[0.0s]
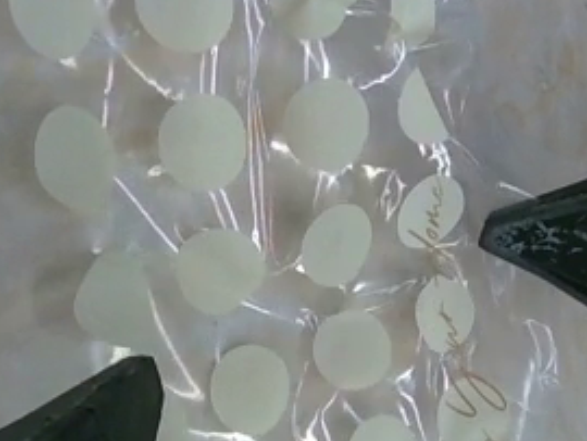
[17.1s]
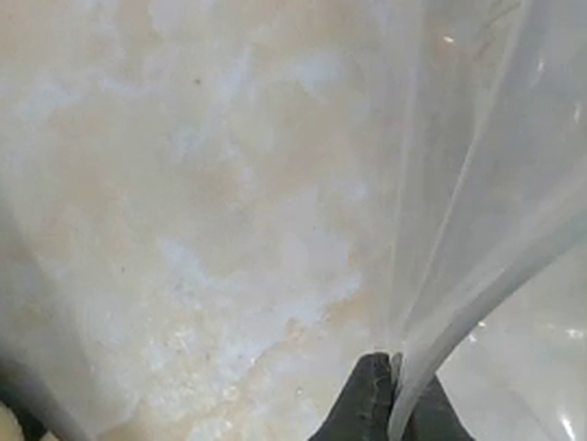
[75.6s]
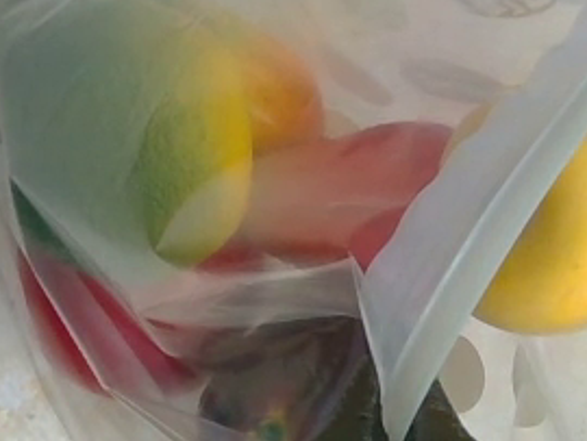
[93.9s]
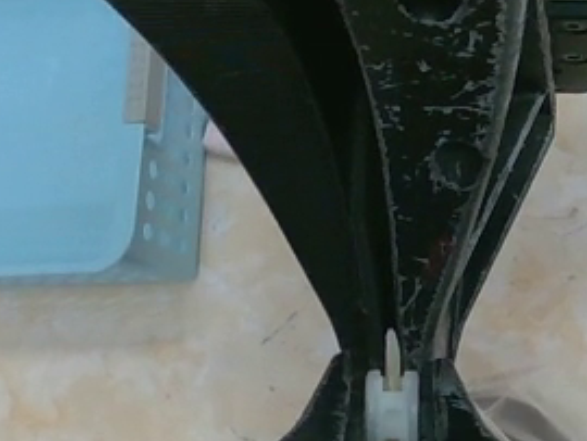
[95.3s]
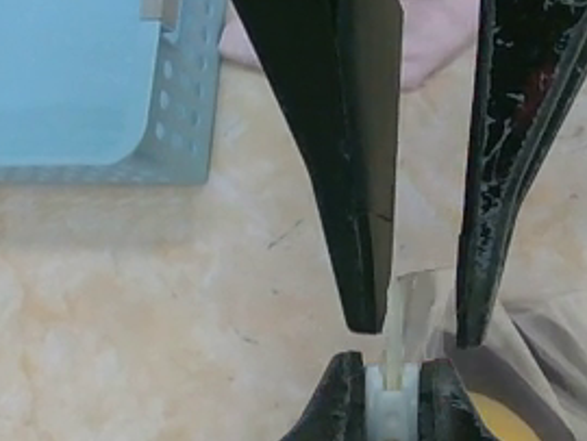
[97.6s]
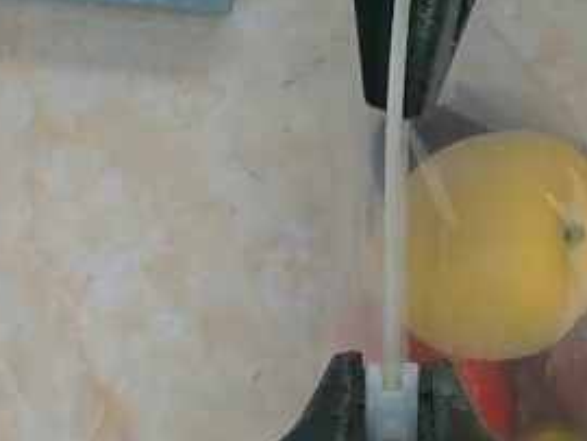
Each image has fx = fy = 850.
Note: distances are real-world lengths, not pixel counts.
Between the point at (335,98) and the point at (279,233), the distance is seven centimetres.
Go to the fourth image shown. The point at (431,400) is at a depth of twelve centimetres.
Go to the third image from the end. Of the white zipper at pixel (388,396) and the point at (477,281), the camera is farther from the point at (477,281).
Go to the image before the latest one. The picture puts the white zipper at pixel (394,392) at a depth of thirteen centimetres.
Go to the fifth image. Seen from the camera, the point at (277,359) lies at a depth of forty-two centimetres.
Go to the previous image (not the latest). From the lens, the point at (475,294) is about fifteen centimetres away.
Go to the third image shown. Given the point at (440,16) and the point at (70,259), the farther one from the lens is the point at (440,16).
